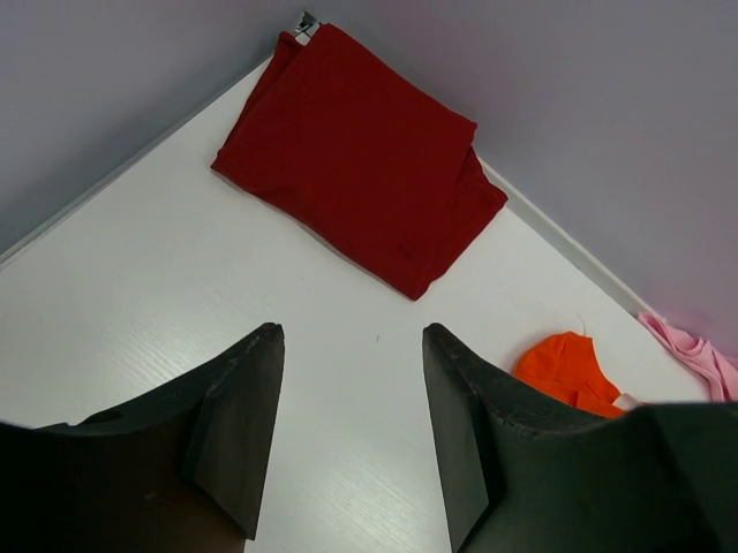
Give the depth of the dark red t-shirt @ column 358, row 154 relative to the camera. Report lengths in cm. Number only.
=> 47.2
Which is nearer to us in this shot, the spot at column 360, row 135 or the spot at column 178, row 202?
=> spot at column 178, row 202
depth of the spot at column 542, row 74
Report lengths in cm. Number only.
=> 43.9
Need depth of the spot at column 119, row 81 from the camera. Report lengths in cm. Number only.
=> 35.3
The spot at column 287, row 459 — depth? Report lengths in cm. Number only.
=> 38.2
